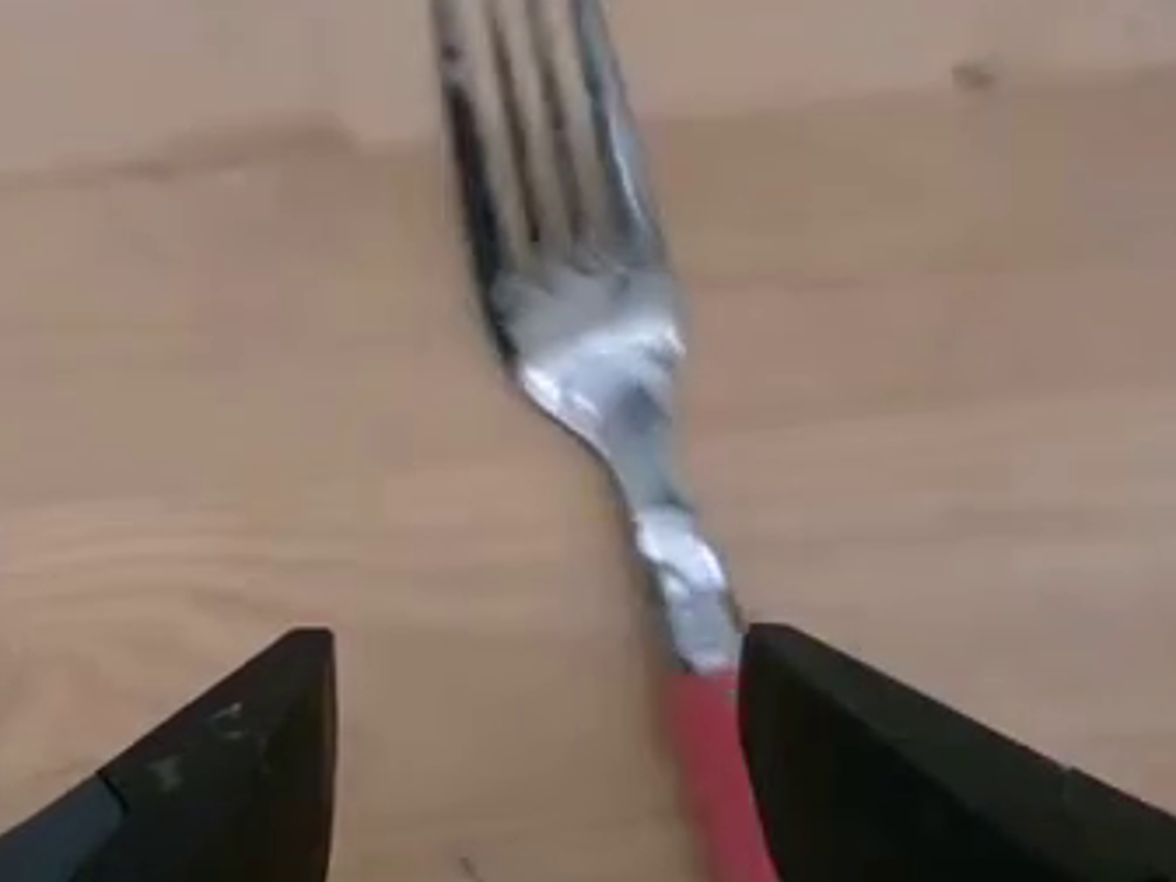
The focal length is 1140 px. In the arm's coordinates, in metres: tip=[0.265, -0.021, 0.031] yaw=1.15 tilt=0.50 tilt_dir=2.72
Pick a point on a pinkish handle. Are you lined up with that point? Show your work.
Pinkish handle: at (705, 694)
Going straight down, the gripper lands at: (498, 682)
Offset right in the image: about 0.027 m
Offset up in the image: about -0.002 m
Image right, in the arm's axes = (cos(yaw), sin(yaw)) = (cos(1.15), sin(1.15)) = (0.408, 0.913)
Image up, in the arm's axes = (-sin(yaw), cos(yaw)) = (-0.913, 0.408)
Move = offset right * image right + offset up * image up = 0.027 * (0.408, 0.913) + (-0.002) * (-0.913, 0.408) = (0.013, 0.024) m
Goal = tip + move = (0.265, -0.021) + (0.013, 0.024) = (0.278, 0.003) m
Length of the move = sqrt(0.013^2 + 0.024^2) = 0.027 m
Lined up (within 0.02 m)? 0.027 >= 0.02, so no
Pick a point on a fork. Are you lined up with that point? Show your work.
Fork: at (558, 197)
Going straight down, the gripper lands at: (498, 682)
Offset right in the image: about 0.010 m
Offset up in the image: about 0.069 m
Image right, in the arm's axes = (cos(yaw), sin(yaw)) = (cos(1.15), sin(1.15)) = (0.408, 0.913)
Image up, in the arm's axes = (-sin(yaw), cos(yaw)) = (-0.913, 0.408)
Move = offset right * image right + offset up * image up = 0.010 * (0.408, 0.913) + 0.069 * (-0.913, 0.408) = (-0.059, 0.037) m
Goal = tip + move = (0.265, -0.021) + (-0.059, 0.037) = (0.206, 0.016) m
Length of the move = sqrt((-0.059)^2 + 0.037^2) = 0.070 m
Lined up (within 0.02 m)? 0.070 >= 0.02, so no
